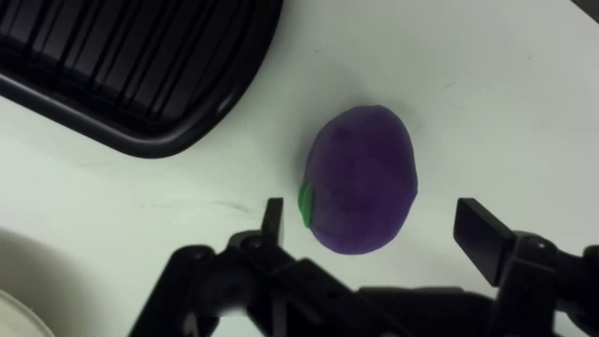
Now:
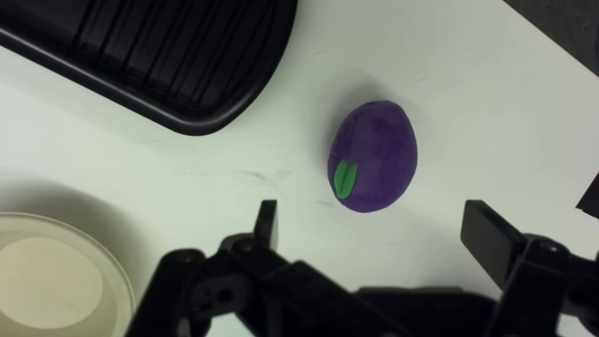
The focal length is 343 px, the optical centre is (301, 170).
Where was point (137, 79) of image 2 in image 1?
[78, 84]
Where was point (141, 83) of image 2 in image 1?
[83, 88]
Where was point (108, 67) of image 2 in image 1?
[38, 67]
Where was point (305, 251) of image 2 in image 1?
hidden
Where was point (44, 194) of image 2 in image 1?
out of view
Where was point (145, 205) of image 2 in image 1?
[92, 246]
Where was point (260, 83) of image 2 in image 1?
[238, 89]
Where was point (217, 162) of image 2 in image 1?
[185, 191]
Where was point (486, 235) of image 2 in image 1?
on the gripper
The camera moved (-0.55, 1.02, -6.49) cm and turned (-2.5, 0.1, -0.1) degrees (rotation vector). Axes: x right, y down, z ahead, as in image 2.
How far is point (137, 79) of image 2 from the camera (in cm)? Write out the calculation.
Same point in image 1: (78, 84)
Lens distortion: small
With the camera's turn undone = (78, 84) rotated by (2.5, -0.1, 0.1) degrees = (75, 67)
Disparity in x = 75 - 137 = -62 px
Pixels from centre = 75 - 301 = -226 px
Depth = (focal length × move right - pixels from centre × move ahead) / disparity = (343 × (-0.55) - (-226) × (-6.49)) / (-62) = (-188.65 - 1466.74) / (-62) = -1655.39 / (-62) = 26.7 cm
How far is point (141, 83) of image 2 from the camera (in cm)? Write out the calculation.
Same point in image 1: (83, 88)
Lens distortion: small
With the camera's turn undone = (83, 88) rotated by (2.5, -0.1, 0.1) degrees = (80, 72)
Disparity in x = 80 - 141 = -61 px
Pixels from centre = 80 - 301 = -221 px
Depth = (focal length × move right - pixels from centre × move ahead) / disparity = (343 × (-0.55) - (-221) × (-6.49)) / (-61) = (-188.65 - 1434.29) / (-61) = -1622.94 / (-61) = 26.6 cm
